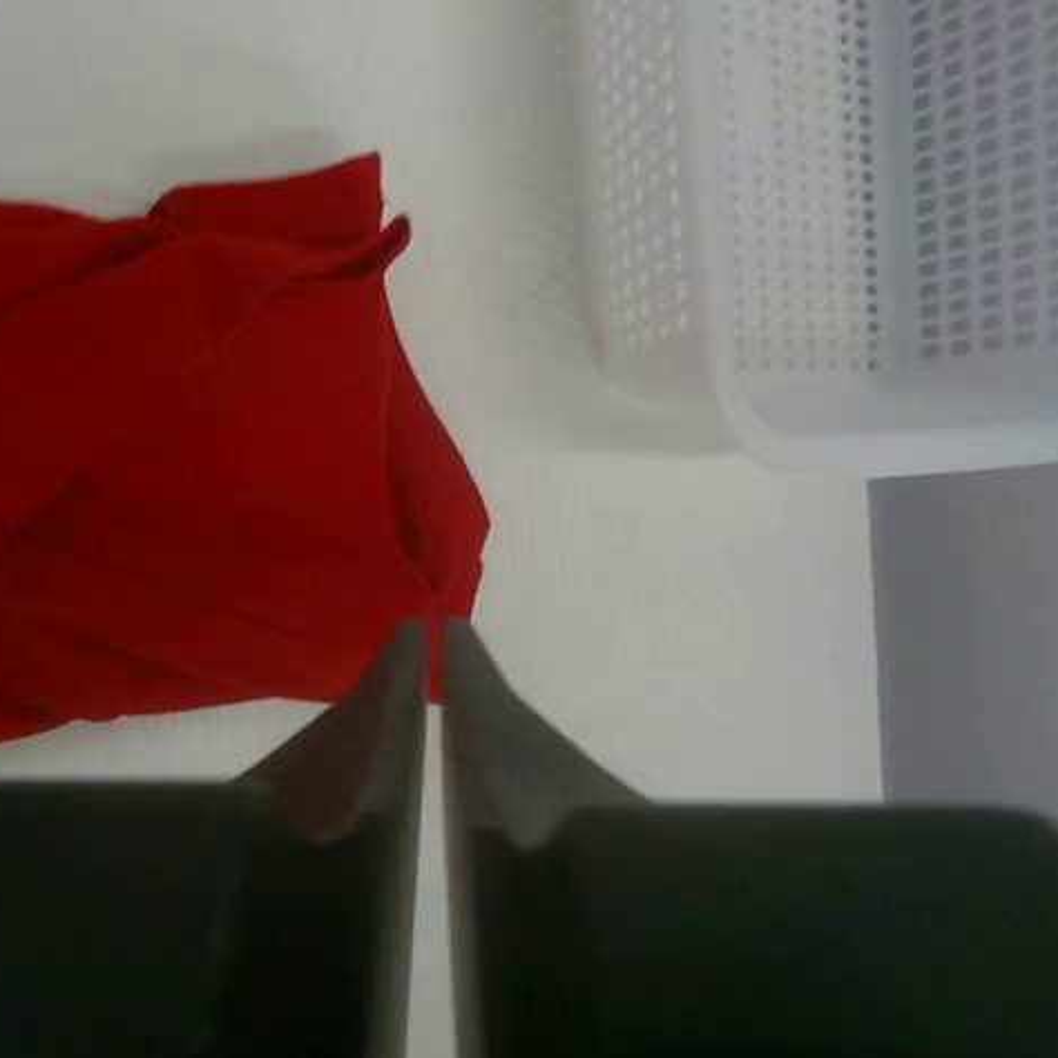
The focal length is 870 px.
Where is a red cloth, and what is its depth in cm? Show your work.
Location: (56, 467)
Edges: (66, 212), (105, 717)
Span in the image = √((105 - 66)² + (717 - 212)²) = 507 px
Real span ≈ 15.7 cm
Distance from the camera = focal length · real span / span in the image = 870 · 15.7 / 507 = 26.9 cm
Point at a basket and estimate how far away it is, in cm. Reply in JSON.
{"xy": [864, 233], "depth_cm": 45.0}
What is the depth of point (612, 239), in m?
0.353
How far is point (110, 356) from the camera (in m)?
0.266
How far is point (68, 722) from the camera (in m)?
0.270
